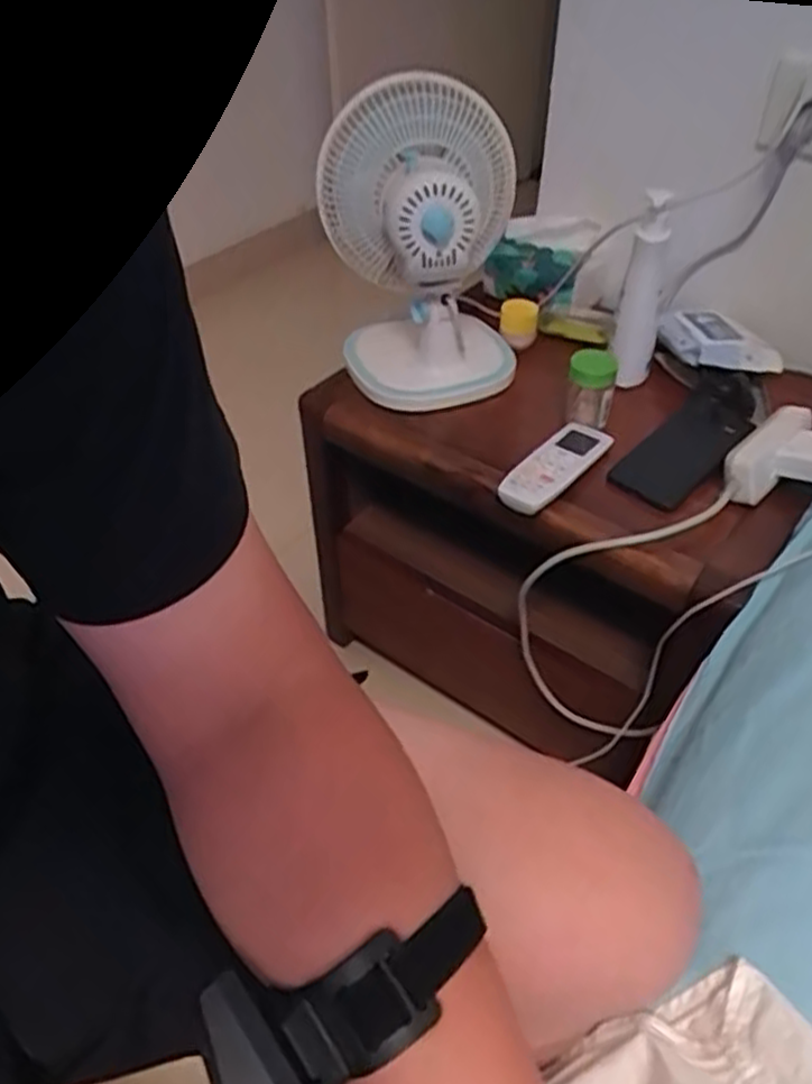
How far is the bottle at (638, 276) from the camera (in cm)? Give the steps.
Edge pixels: (660, 187), (624, 389)
Real span across the line of sight ≈ 22.3 cm
Span in the image = sqrt((660 - 624)^2 + (389 - 187)^2) = 205 px
Focal length ≈ 810 px
Distance from the camera = focal length * real span / span in the image = 810 * 22.3 / 205 = 88.1 cm
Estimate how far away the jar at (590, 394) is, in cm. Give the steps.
Edge pixels: (595, 348), (586, 425)
Real span across the line of sight ≈ 8.2 cm
Span in the image = sqrt((595 - 586)^2 + (425 - 348)^2) = 78 px
Distance from the camera = focal length * real span / span in the image = 810 * 8.2 / 78 = 85.2 cm
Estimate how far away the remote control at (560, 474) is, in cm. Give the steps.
Edge pixels: (507, 507), (598, 430)
Real span across the line of sight ≈ 11.8 cm
Span in the image = sqrt((598 - 507)^2 + (507 - 430)^2) = 119 px
Distance from the camera = focal length * real span / span in the image = 810 * 11.8 / 119 = 80.3 cm
